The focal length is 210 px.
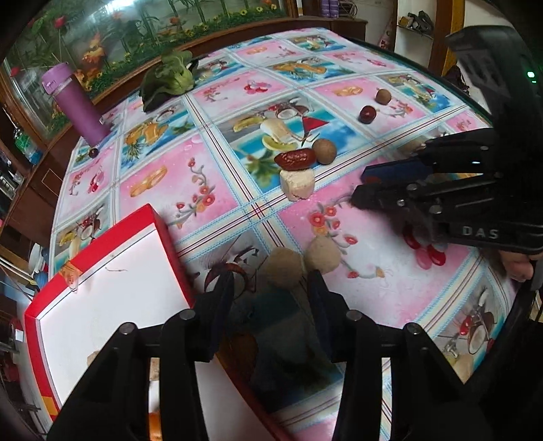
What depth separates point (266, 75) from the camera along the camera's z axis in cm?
29.3

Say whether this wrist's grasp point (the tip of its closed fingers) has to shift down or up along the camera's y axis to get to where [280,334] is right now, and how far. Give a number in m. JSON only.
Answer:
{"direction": "down", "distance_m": 0.036}

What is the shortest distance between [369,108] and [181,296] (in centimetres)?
26.4

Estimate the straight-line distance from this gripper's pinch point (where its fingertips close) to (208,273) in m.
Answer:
0.047

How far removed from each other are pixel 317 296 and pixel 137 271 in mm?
146

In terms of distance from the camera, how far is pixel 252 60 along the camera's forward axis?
1.154ft

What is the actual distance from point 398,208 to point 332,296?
73 mm

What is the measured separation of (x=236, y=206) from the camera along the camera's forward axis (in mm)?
171

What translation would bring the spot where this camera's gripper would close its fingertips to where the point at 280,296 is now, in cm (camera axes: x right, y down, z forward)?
(0.8, 1.3, 0.1)

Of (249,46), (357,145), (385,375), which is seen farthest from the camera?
(249,46)

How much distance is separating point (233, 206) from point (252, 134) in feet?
0.307

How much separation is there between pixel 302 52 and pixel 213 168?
0.388m

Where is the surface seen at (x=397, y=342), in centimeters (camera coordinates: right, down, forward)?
(5.1, 4.7, 6.1)

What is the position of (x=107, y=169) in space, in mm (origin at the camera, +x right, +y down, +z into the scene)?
(-249, -83, 242)

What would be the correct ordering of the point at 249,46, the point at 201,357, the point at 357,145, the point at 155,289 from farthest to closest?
the point at 249,46 > the point at 357,145 > the point at 155,289 > the point at 201,357

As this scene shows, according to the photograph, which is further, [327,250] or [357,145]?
[357,145]

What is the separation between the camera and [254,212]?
0.544 ft

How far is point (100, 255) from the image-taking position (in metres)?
0.147

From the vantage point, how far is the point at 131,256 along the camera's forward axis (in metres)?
0.156

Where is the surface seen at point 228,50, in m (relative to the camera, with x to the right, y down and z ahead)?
(-0.104, -0.442, 0.388)

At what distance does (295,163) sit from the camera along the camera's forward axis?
150mm

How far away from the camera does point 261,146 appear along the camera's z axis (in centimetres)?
20.2

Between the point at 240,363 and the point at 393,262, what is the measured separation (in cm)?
12.5

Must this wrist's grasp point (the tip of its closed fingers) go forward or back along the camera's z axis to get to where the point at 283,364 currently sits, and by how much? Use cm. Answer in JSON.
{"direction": "back", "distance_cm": 2.2}

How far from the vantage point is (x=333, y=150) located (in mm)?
166

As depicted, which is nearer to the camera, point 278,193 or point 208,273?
point 208,273

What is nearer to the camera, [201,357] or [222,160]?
[201,357]
